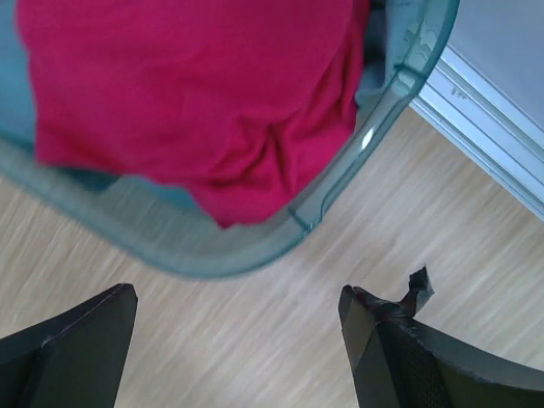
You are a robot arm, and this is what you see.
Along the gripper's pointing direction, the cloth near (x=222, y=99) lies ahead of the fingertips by 10.4 centimetres.
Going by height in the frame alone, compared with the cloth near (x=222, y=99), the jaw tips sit lower.
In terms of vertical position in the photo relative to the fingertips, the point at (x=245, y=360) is further down.
